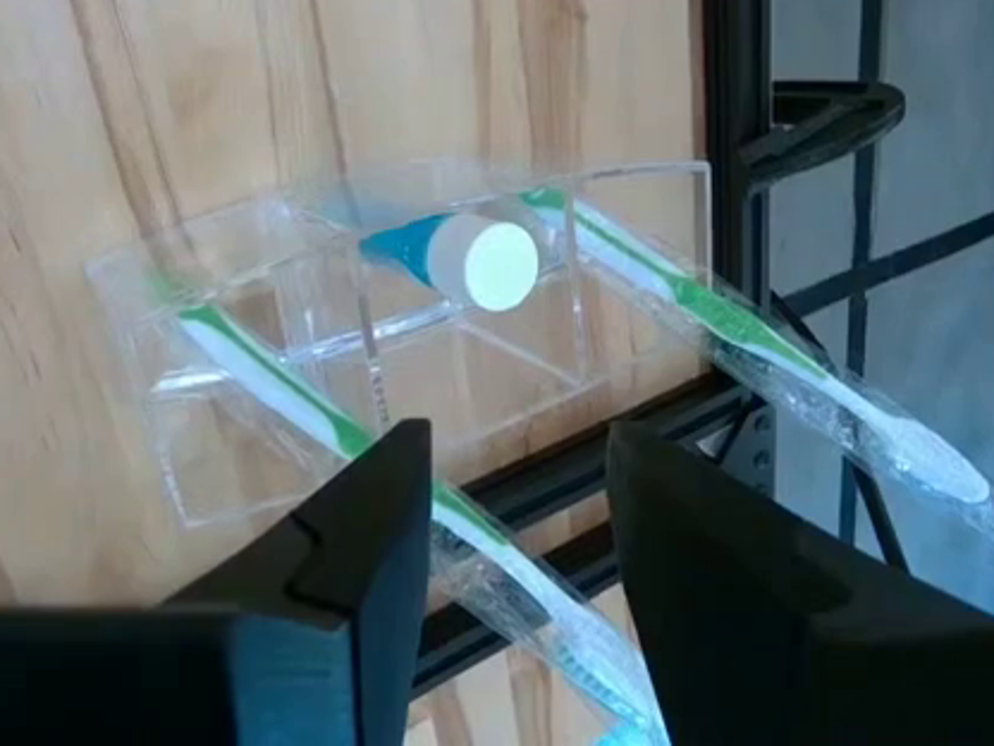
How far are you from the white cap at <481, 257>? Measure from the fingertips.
0.091 metres.

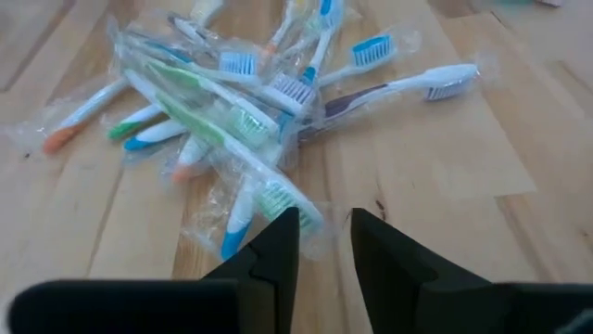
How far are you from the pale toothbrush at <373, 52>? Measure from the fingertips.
0.128 metres.

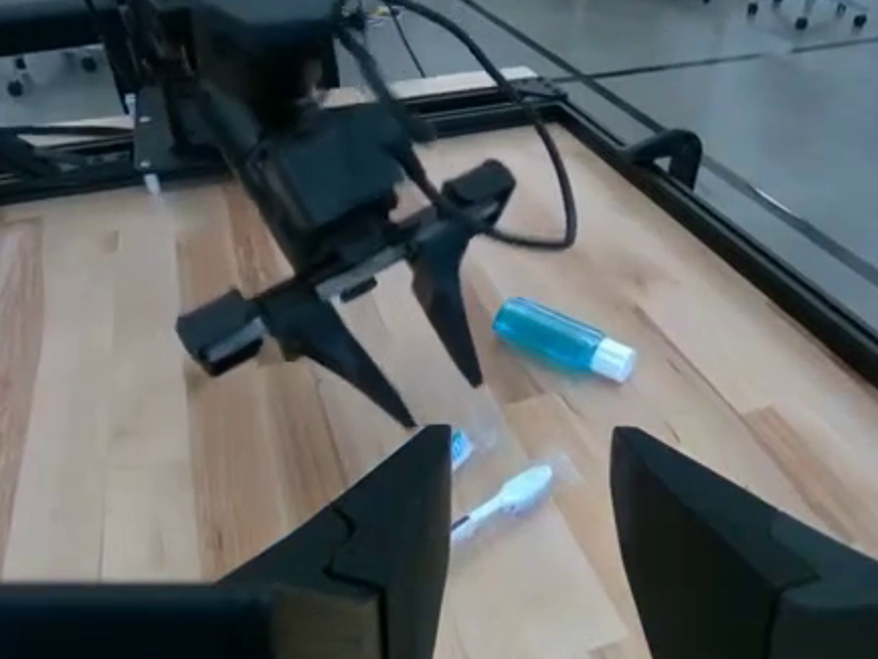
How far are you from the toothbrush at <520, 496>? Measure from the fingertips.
0.226 metres.

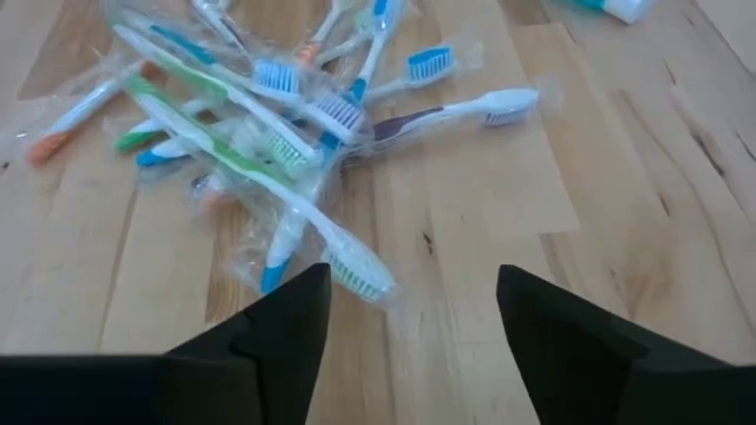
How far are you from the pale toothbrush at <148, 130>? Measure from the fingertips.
0.179 metres.

